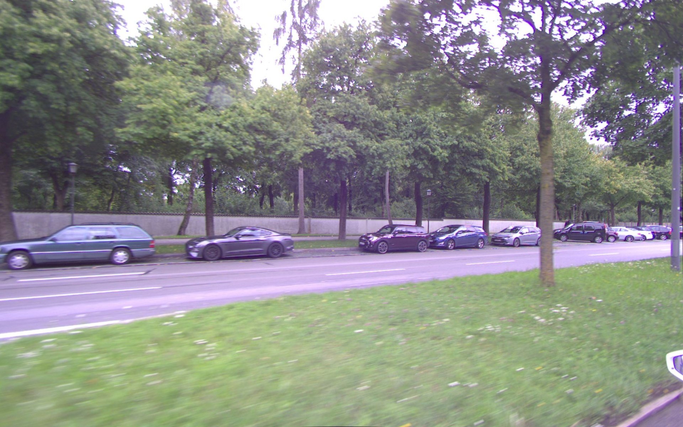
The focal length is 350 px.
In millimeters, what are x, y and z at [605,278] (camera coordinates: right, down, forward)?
(5625, 1276, 7520)

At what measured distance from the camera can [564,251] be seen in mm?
18088

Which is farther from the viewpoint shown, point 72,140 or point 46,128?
point 72,140

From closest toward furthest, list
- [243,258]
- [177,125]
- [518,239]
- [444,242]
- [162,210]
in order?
[177,125] → [243,258] → [444,242] → [518,239] → [162,210]

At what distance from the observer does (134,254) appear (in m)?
13.3

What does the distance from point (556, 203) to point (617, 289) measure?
205 feet

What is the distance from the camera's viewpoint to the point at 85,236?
12445mm

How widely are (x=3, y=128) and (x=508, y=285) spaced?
19.1 meters

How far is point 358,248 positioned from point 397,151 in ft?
18.4

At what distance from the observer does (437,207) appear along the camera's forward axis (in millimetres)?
44477

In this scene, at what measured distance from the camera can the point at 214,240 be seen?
14.4 m

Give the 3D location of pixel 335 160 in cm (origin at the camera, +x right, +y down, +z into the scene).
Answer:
(-48, -289, 1894)

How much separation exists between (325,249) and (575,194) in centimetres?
2962

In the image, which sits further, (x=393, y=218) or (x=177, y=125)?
(x=393, y=218)

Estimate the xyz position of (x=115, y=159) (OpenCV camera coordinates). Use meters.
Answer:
(-19.53, -4.59, 29.87)

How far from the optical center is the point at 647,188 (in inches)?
1600

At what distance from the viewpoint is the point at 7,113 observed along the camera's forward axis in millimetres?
14639

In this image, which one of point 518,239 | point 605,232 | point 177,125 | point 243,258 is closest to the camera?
point 177,125

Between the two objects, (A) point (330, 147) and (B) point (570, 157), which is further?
(B) point (570, 157)

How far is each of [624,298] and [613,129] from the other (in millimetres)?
13575

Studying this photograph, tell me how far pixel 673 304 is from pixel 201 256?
14461mm

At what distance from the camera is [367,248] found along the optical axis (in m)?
19.1

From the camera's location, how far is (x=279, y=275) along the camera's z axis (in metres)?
9.29
